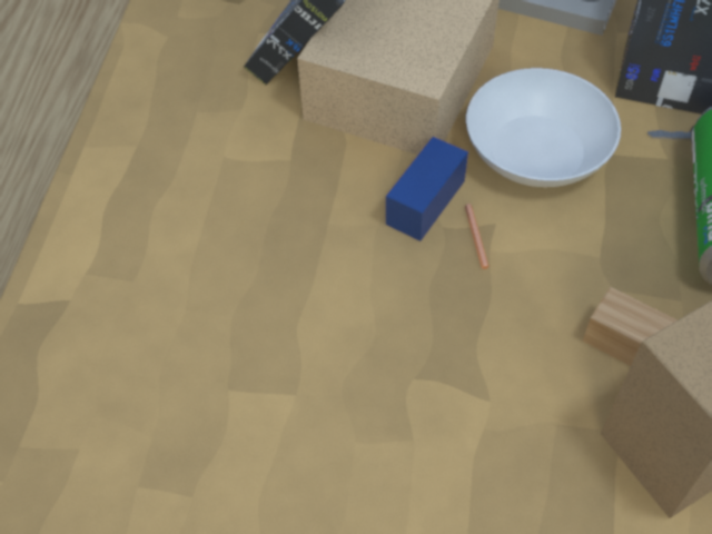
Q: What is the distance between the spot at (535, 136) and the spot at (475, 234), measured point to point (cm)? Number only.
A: 10.3
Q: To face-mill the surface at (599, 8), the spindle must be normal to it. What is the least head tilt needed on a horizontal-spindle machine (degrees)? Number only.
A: 90
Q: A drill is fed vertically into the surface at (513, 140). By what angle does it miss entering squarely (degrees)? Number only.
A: 0
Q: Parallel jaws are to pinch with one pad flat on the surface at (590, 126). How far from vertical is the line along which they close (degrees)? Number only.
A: 48
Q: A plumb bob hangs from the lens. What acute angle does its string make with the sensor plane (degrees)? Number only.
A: 55
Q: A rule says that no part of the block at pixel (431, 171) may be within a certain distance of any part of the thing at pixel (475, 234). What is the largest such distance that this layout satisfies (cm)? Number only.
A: 1.1
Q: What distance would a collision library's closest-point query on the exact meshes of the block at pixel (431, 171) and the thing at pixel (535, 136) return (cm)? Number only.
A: 0.8
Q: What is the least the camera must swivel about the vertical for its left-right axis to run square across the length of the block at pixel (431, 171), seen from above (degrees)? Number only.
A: 34
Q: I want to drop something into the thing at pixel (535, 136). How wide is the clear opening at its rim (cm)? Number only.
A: 10.4
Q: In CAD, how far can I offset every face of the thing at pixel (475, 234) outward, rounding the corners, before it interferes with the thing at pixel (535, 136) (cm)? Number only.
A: 2.9
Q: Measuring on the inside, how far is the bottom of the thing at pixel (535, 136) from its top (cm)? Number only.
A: 2.8
